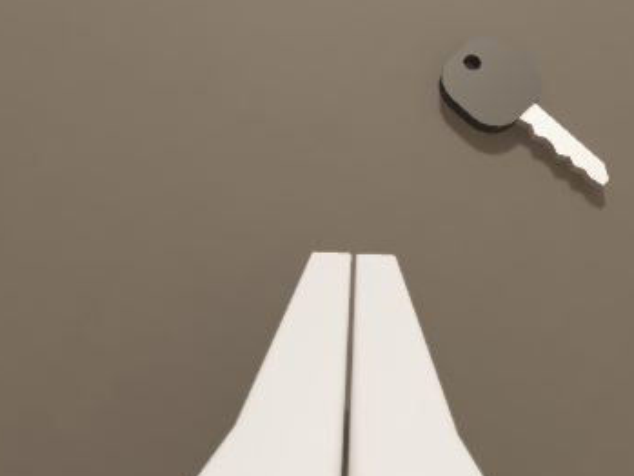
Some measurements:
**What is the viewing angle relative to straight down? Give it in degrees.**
18°

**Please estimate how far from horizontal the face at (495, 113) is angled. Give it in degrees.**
0°

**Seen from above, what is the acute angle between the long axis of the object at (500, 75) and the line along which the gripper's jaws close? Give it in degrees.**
43°

